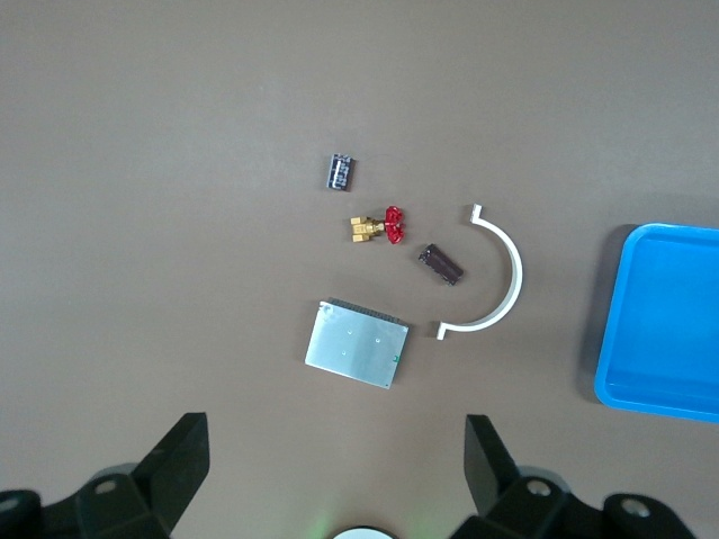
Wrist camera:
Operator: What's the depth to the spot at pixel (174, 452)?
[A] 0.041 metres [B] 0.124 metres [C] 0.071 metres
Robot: B
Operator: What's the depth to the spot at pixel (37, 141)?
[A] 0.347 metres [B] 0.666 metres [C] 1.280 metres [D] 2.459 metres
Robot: B
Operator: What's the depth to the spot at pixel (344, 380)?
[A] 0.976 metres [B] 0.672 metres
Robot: B
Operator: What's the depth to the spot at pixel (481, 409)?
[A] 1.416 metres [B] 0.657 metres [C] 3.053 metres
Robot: B
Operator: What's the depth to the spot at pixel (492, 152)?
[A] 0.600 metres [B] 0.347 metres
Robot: A
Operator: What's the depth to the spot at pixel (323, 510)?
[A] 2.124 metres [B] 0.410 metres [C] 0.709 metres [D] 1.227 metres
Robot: C
